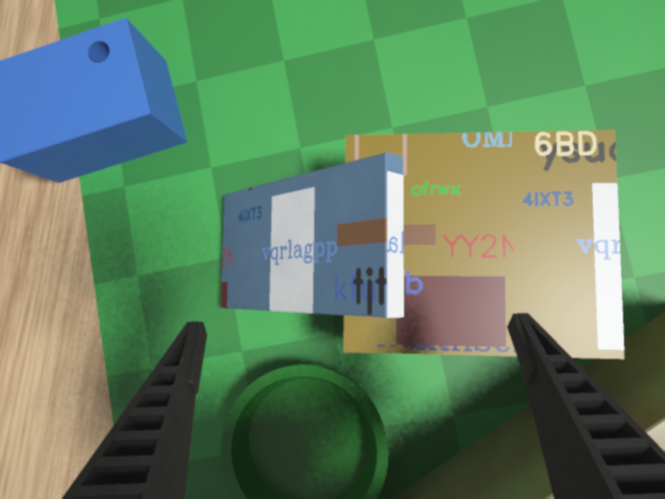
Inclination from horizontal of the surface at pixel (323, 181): 41 deg
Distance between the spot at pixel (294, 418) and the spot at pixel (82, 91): 6 inches
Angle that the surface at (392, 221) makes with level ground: 49 deg
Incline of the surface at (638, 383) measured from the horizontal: 90 deg
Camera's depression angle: 82 deg
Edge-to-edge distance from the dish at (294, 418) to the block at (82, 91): 4 inches
